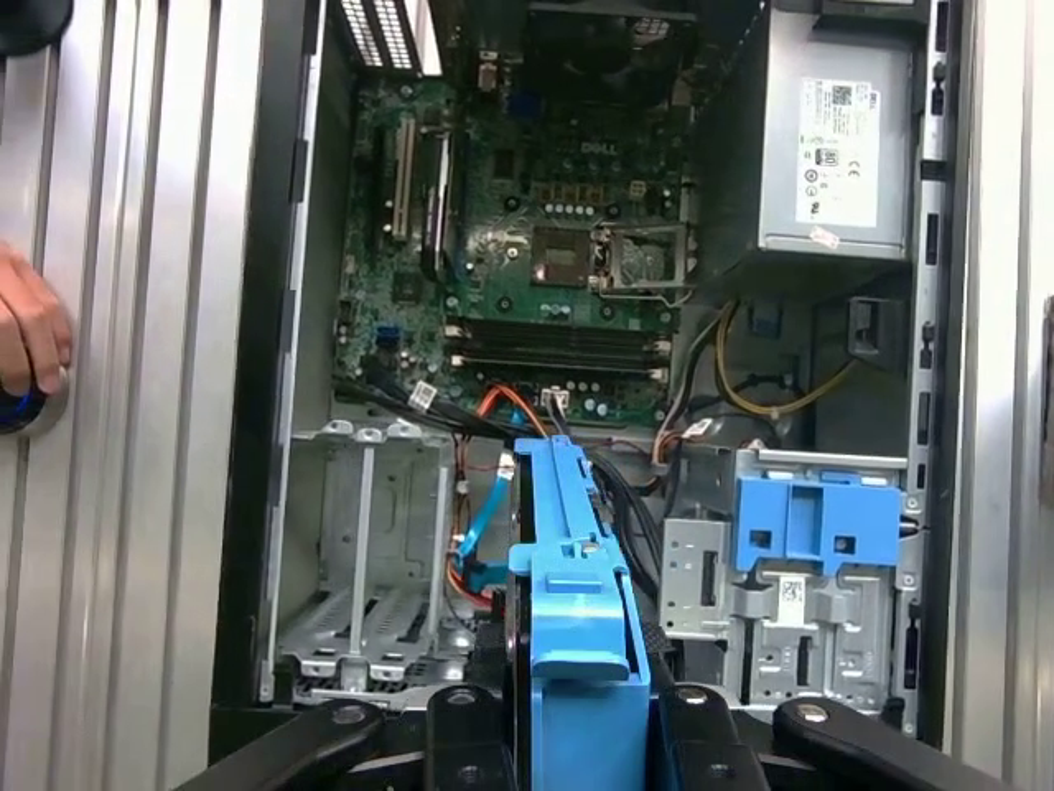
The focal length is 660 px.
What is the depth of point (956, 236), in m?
0.33
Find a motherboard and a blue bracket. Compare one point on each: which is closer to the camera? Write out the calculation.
Motherboard: pixel (521, 243), depth ≈ 47.8 cm
Blue bracket: pixel (832, 519), depth ≈ 32.1 cm
Comparison: 32.1 < 47.8
Closer: blue bracket
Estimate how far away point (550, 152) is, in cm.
47.9
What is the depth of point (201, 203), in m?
0.49
